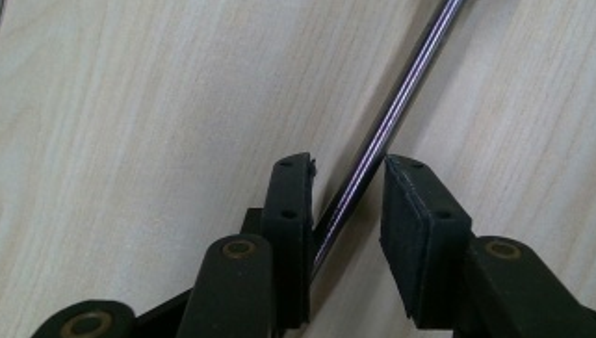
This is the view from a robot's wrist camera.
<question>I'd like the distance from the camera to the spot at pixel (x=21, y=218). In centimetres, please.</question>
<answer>13.1</answer>
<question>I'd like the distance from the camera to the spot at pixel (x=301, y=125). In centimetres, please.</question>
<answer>12.1</answer>
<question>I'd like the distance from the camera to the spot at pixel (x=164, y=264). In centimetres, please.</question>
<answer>12.4</answer>
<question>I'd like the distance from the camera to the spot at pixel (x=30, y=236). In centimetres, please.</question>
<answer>13.0</answer>
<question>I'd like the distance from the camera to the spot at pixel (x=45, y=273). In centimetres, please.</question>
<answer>12.9</answer>
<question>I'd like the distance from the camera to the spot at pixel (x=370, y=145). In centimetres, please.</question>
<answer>11.4</answer>
